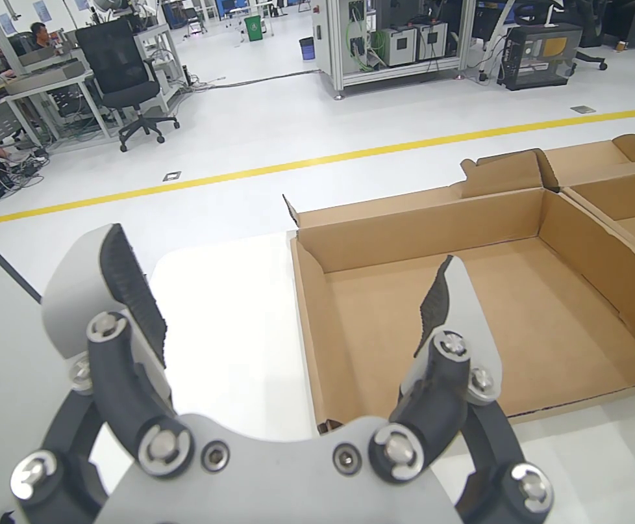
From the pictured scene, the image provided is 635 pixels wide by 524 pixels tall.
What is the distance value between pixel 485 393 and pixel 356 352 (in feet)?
0.82

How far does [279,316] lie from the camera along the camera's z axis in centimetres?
38.4

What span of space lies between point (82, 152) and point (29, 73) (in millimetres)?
1081

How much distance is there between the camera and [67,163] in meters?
2.58

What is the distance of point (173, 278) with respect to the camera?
0.44 meters

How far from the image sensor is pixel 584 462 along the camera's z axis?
24.8cm

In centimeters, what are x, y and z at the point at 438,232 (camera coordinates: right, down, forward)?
(15.2, -3.8, 40.7)

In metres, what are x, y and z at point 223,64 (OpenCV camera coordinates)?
(-1.353, -2.895, 4.186)

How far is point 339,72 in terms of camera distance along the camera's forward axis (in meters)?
2.69

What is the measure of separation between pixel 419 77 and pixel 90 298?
3.56 m

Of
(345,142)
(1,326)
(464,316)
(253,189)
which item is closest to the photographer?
(464,316)

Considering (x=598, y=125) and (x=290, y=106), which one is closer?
(x=598, y=125)

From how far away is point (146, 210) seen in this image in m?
1.87

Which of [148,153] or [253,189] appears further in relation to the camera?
[148,153]

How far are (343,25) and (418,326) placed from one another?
3017 mm

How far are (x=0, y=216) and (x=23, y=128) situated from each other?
1564 mm

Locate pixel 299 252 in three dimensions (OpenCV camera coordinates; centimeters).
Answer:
(-2.1, -1.1, 36.0)

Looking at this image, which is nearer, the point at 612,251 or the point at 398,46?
the point at 612,251

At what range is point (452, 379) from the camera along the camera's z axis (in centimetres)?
8.0

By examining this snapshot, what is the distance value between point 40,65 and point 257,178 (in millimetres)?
2924

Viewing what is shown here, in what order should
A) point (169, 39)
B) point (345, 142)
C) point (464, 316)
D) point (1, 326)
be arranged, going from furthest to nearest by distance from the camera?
point (169, 39) > point (345, 142) > point (1, 326) > point (464, 316)

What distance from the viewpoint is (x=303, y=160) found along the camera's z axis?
2.11 m

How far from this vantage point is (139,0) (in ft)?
9.69
